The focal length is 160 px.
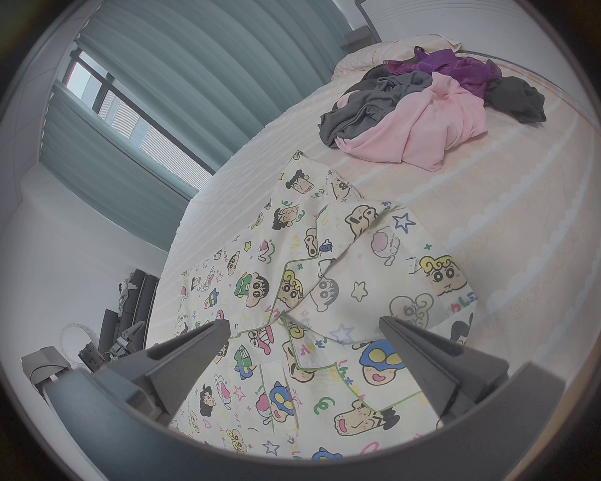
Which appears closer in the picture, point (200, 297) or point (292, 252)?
point (292, 252)

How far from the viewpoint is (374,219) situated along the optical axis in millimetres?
181

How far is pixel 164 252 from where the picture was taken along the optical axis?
205.2 centimetres

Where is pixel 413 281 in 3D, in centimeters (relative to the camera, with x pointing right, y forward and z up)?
(11.3, 13.7, -4.1)

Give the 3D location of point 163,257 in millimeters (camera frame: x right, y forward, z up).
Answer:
(-2097, 2017, -262)

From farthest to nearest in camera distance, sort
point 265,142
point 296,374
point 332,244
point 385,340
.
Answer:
1. point 265,142
2. point 332,244
3. point 296,374
4. point 385,340

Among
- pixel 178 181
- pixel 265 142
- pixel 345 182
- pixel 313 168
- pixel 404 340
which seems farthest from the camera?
pixel 178 181

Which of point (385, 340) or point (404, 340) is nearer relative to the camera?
point (404, 340)

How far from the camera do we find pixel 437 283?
0.120m

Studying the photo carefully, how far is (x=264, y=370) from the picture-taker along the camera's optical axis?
17.5cm

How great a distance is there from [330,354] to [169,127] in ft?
6.411

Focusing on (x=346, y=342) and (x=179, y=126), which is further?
(x=179, y=126)

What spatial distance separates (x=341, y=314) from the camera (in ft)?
0.555

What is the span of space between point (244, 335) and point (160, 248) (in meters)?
2.754

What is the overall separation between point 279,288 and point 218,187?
0.829 m

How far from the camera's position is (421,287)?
0.427ft

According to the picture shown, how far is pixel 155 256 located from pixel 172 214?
0.854 m

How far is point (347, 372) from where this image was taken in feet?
0.395

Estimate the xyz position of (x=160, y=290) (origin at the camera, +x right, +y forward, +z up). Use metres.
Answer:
(-0.756, 0.682, -0.269)

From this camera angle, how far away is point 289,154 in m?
0.462

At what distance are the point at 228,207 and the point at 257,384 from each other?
517mm

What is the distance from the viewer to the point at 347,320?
162 millimetres

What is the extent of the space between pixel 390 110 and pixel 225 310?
453 mm
